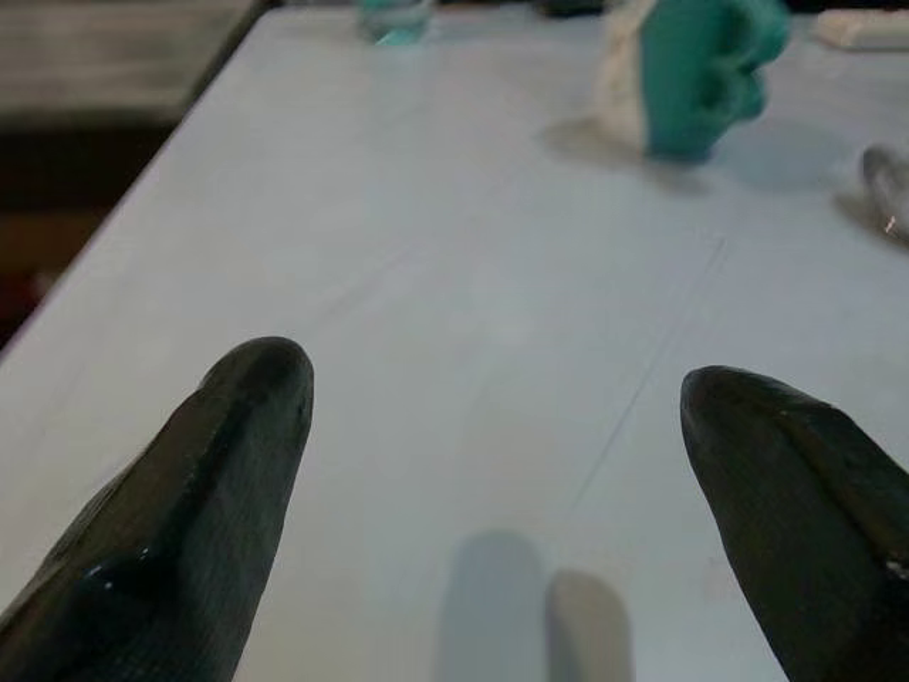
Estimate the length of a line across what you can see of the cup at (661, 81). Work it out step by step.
Actual size ≈ 8.2 cm
Edges: (597, 81), (763, 81)
Size in the image = 763 - 597 = 166 px
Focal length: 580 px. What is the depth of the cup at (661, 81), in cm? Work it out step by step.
Depth = focal length * actual size / size in the image = 580 * 8.2 / 166 = 28.7 cm
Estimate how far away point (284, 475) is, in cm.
8.7
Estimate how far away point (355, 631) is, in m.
0.122
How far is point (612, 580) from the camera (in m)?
0.133
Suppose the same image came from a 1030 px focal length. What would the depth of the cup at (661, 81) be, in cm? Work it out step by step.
Depth = focal length * actual size / size in the image = 1030 * 8.2 / 166 = 50.9 cm
